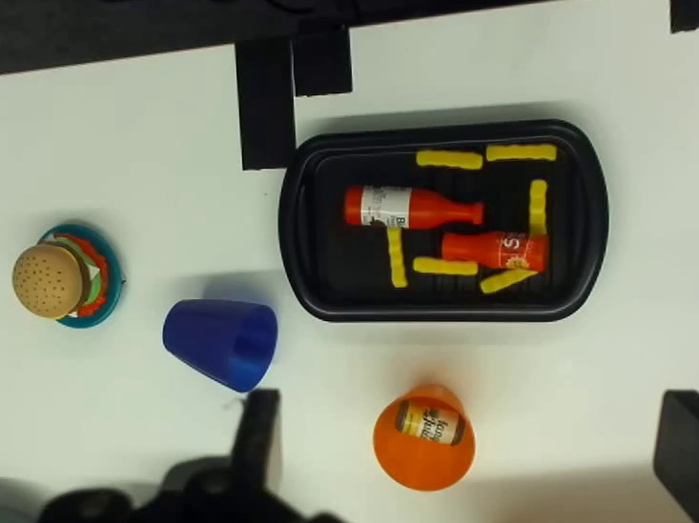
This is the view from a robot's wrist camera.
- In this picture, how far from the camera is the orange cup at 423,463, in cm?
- 55.7cm
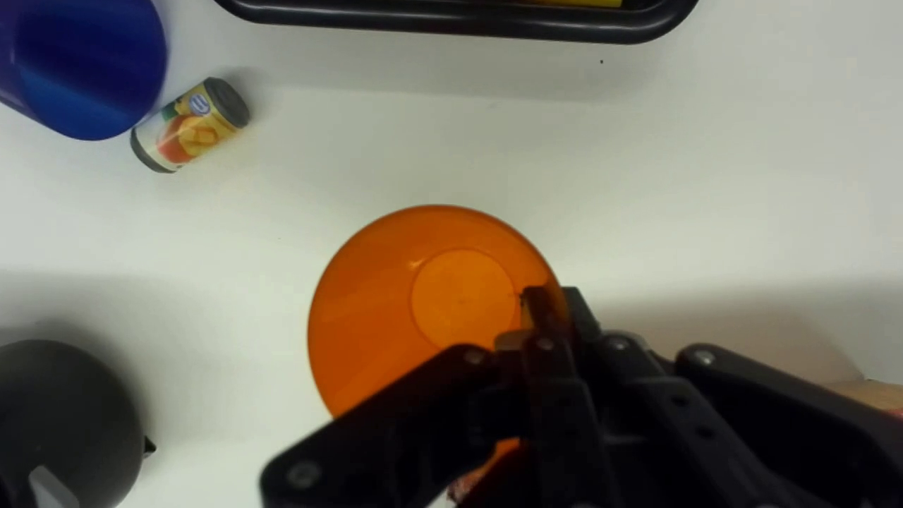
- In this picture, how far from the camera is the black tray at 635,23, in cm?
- 23.7cm
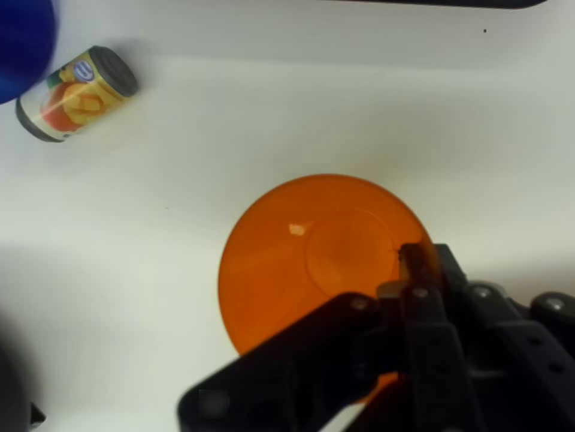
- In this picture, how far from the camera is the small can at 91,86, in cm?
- 21.2cm
